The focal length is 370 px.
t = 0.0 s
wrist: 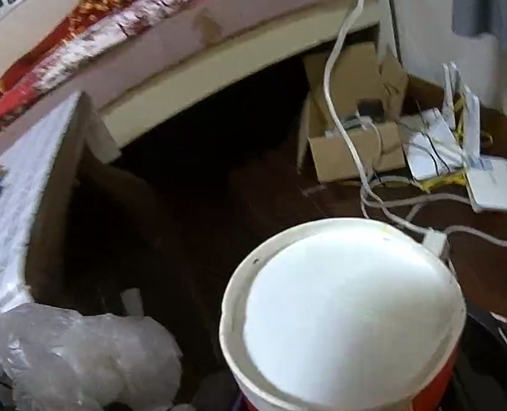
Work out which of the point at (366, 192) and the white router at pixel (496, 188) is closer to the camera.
the white router at pixel (496, 188)
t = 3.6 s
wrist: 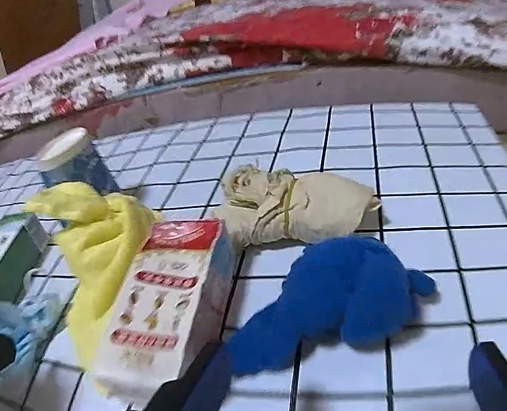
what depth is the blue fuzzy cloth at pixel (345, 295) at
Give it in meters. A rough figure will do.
approx. 0.15 m
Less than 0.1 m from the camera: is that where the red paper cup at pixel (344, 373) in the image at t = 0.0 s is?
yes
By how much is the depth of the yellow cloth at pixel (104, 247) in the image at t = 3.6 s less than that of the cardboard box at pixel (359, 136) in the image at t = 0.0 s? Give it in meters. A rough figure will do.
0.51 m
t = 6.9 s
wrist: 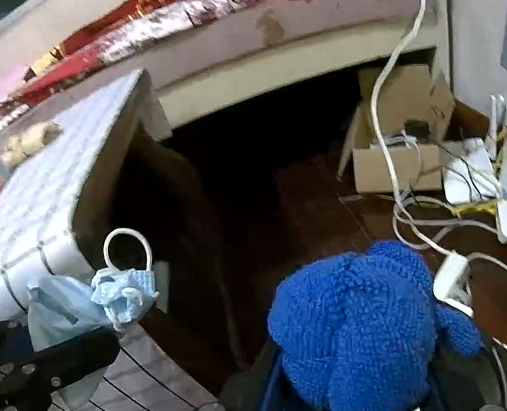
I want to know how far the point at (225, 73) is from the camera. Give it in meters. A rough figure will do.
approx. 0.78 m
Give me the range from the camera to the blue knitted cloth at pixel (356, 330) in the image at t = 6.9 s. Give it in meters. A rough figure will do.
approx. 0.08 m
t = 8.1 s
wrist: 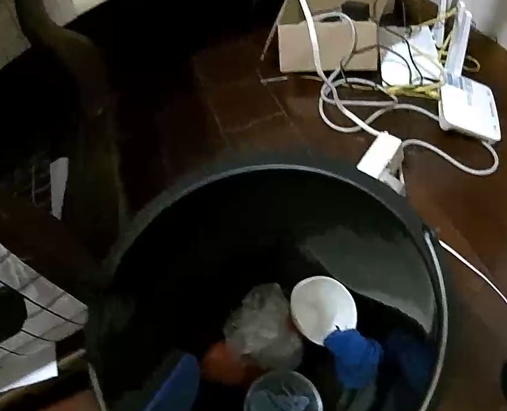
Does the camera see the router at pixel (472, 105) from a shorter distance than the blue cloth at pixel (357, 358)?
no
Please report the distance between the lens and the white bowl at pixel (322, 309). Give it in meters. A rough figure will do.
approx. 0.36 m
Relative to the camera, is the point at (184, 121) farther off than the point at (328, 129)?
yes
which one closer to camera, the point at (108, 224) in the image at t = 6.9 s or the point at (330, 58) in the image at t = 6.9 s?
the point at (108, 224) in the image at t = 6.9 s
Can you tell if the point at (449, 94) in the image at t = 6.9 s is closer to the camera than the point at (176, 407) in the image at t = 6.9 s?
no
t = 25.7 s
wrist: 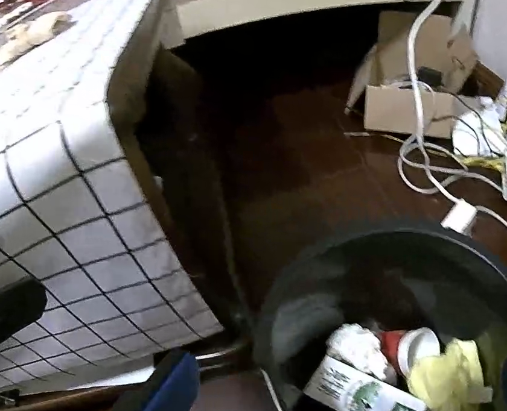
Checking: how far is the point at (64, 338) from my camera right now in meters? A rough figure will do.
approx. 0.33 m
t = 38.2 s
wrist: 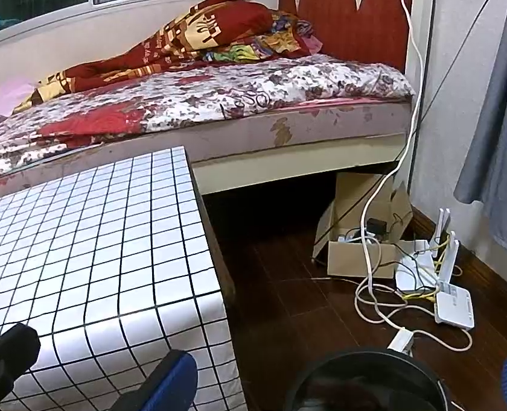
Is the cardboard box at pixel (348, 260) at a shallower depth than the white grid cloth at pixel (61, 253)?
no
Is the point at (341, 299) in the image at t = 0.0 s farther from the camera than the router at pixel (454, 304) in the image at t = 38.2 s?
no
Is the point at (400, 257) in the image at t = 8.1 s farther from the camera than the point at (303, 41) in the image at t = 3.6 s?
no
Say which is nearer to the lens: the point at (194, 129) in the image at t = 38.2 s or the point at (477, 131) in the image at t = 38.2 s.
the point at (477, 131) in the image at t = 38.2 s
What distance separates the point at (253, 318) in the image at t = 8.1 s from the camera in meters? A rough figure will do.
approx. 0.36 m
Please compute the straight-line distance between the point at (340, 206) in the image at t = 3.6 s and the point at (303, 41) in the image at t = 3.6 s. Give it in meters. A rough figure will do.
approx. 0.31 m
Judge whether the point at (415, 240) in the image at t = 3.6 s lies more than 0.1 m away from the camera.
yes
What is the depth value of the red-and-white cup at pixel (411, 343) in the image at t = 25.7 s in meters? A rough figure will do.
approx. 0.39 m
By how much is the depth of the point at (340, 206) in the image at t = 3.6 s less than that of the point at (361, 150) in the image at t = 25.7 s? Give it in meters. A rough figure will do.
0.55 m
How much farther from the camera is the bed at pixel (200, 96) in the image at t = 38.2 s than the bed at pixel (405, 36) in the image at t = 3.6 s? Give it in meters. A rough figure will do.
0.54 m
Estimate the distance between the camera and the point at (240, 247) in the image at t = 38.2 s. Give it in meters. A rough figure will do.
approx. 1.24 m
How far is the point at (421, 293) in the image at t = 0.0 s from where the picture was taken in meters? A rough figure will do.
approx. 0.07 m
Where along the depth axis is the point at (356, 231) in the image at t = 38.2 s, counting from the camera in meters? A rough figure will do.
approx. 1.18 m
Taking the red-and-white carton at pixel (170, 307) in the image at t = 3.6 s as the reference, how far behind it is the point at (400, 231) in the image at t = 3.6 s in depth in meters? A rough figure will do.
approx. 0.05 m
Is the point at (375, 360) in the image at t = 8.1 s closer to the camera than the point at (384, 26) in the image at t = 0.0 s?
yes
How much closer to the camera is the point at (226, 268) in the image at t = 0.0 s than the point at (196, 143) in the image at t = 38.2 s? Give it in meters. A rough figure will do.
0.17 m
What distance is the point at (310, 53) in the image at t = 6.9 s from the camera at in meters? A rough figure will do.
approx. 0.80 m
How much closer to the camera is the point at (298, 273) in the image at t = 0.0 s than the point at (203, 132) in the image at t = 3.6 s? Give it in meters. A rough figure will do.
0.35 m
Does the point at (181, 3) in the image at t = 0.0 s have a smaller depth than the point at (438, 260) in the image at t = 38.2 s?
yes
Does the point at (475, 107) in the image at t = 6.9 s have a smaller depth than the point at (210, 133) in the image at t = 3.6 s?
no
